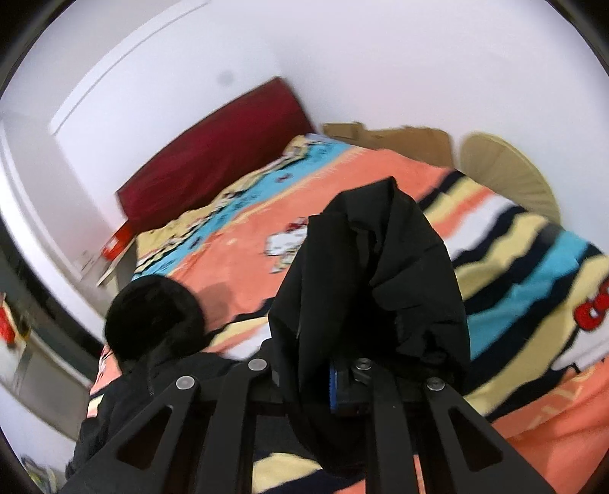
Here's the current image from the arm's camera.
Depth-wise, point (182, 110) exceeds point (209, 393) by 116 cm.
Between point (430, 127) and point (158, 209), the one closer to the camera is point (430, 127).
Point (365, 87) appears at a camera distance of 63 cm.
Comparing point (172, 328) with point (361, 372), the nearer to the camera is point (361, 372).
